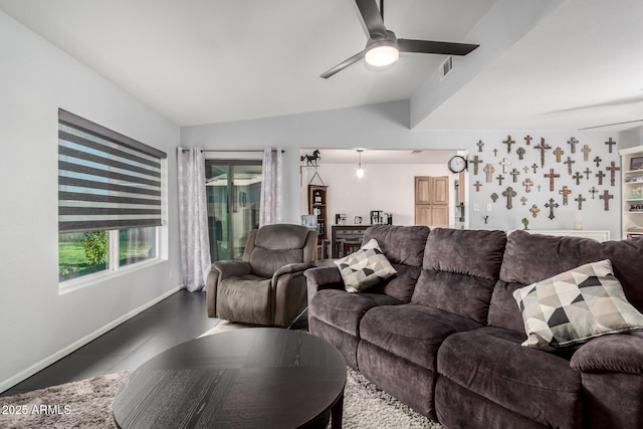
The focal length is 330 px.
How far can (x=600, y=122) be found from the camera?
175 inches

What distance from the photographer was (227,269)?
11.1ft

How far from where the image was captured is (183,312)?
372 cm

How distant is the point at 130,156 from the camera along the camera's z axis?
372cm

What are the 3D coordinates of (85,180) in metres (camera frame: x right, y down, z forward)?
(-2.14, -0.31, 2.98)

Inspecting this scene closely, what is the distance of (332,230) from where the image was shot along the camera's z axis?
8094 mm

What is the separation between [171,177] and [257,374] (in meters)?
3.98

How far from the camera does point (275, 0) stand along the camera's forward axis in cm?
227

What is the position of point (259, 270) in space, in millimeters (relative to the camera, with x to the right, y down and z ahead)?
(-693, 631, 3684)

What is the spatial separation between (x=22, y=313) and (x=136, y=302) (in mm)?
1459

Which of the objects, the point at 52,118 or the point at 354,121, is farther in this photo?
the point at 354,121

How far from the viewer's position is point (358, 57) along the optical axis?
7.82 ft

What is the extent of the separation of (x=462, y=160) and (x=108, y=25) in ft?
14.8

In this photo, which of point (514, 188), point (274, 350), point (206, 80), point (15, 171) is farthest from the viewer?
point (514, 188)

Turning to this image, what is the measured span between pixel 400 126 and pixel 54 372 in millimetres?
4798

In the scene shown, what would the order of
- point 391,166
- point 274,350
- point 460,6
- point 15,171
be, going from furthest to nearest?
point 391,166, point 460,6, point 15,171, point 274,350

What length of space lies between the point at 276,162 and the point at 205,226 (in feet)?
4.60

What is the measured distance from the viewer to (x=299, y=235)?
372cm

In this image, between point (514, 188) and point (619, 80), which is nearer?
point (619, 80)

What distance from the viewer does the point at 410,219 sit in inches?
338

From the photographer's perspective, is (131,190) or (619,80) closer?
(619,80)

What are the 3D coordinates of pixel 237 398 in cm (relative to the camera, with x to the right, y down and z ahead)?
(-31, 67, 120)

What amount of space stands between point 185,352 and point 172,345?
1.40 m
